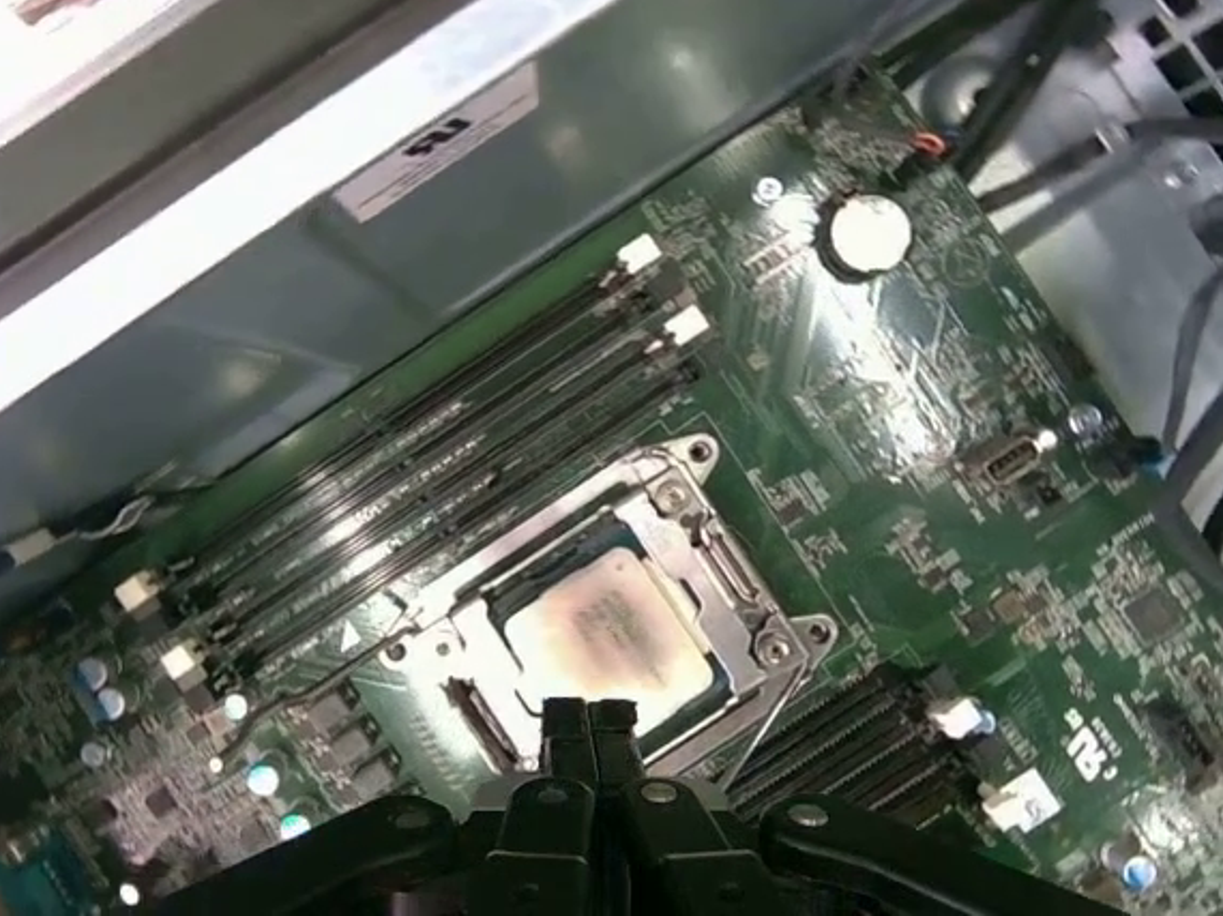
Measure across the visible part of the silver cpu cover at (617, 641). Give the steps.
Actual span ≈ 8.2 cm
Edges: (475, 733), (746, 559)
Span in the image = √((746 − 475)² + (733 − 559)²) = 322 px
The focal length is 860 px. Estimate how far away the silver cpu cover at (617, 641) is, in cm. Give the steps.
Distance from the camera = focal length × actual span / span in the image = 860 × 8.2 / 322 = 21.9 cm
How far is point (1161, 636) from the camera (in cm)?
21.7
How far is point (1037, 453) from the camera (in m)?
0.205
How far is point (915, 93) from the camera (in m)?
0.236
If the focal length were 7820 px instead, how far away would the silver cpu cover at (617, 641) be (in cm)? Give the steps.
Distance from the camera = focal length × actual span / span in the image = 7820 × 8.2 / 322 = 199.1 cm
